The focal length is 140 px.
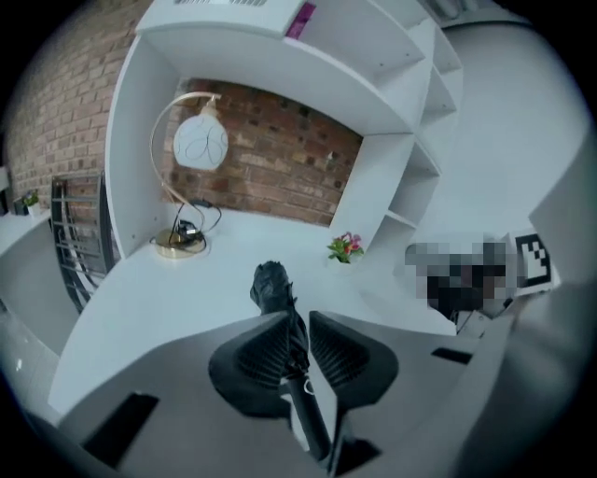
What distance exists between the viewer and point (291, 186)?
591 millimetres

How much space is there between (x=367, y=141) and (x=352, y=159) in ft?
0.476

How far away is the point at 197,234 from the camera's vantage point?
371mm

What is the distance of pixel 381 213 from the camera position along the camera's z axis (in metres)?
0.402

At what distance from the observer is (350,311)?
35.9cm

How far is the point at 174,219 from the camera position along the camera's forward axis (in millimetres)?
396

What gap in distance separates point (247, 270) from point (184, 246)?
191 millimetres

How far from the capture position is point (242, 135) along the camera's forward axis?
1.407 ft

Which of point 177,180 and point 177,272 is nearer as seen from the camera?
point 177,272

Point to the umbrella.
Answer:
[273,286]

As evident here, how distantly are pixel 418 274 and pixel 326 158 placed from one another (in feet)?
2.459

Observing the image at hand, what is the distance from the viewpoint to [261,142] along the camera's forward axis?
1.520ft

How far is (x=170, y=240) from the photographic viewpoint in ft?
1.050

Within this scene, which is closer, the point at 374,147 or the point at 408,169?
the point at 374,147

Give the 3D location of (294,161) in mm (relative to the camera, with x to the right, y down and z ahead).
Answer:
(-16, -328, 537)

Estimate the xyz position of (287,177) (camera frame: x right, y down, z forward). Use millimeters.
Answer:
(-44, -265, 567)

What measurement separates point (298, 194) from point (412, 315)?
688 millimetres

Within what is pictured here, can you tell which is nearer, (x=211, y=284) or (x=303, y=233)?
(x=211, y=284)
